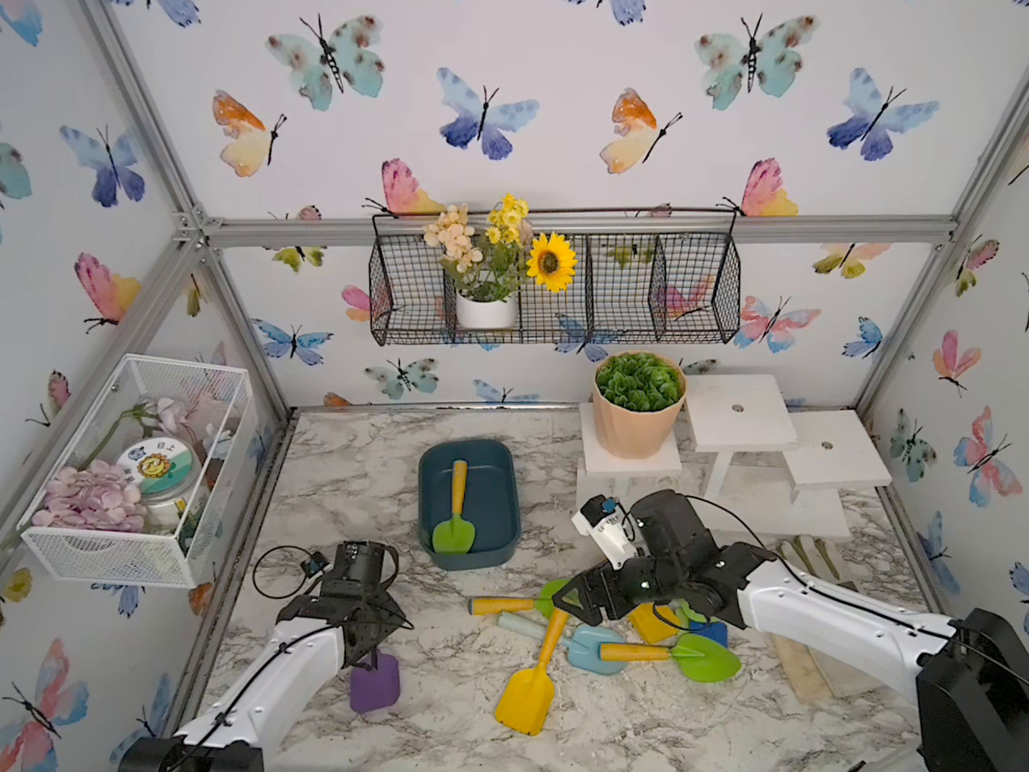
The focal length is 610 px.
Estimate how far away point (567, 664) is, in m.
0.903
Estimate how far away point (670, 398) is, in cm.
87.2
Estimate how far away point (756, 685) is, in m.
0.888
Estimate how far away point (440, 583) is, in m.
0.989
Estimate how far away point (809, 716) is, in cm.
85.7
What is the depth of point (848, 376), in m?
1.185
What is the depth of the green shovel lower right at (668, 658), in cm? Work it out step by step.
Actual span ≈ 20.8 cm
Endpoints: (600, 658), (737, 658)
Span in pixels = 737 − 600 = 137 px
Depth = focal length × actual span ÷ span in pixels = 610 × 20.8 ÷ 137 = 92.6 cm
